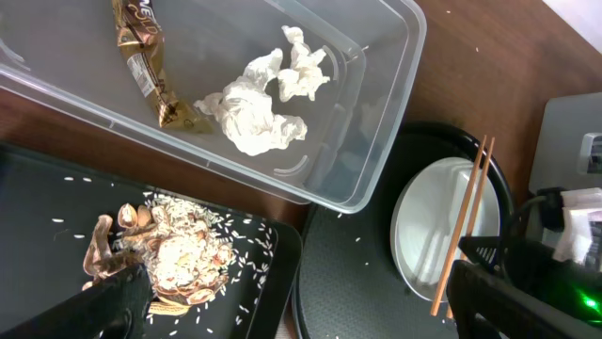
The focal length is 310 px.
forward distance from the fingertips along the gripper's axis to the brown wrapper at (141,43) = 18.1 centimetres
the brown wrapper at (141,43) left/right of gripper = Left
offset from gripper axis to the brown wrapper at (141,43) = Left: 12.3 centimetres, then up: 5.7 centimetres
